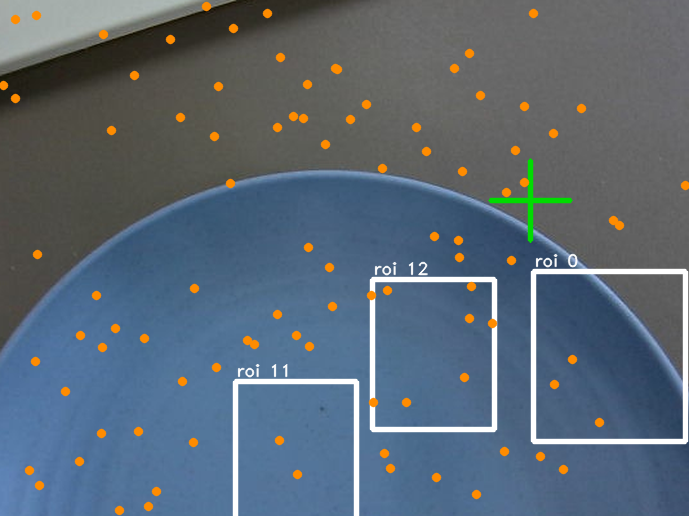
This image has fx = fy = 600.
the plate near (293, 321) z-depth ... 20.3 cm.
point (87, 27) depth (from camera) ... 23.4 cm.
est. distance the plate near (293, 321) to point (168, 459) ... 6.0 cm.
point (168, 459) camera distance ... 19.3 cm.
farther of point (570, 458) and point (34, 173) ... Point (34, 173).
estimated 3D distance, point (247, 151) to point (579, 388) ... 14.0 cm.
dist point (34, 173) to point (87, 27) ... 6.3 cm.
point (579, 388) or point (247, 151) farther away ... Point (247, 151).
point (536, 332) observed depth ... 19.2 cm.
